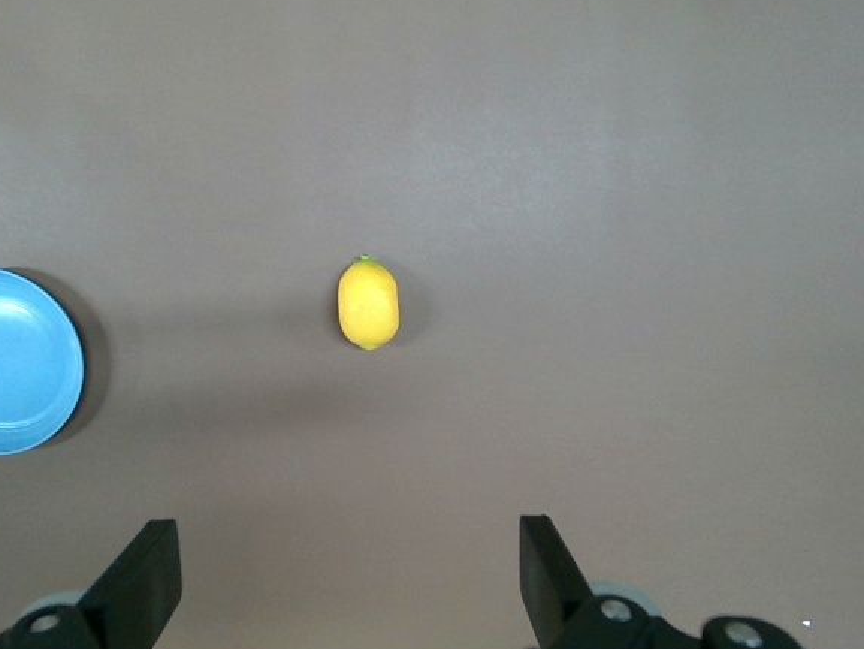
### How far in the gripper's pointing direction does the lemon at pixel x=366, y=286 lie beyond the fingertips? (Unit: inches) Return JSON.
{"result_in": 15.5}

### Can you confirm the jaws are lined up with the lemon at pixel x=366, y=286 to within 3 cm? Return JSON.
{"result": false}

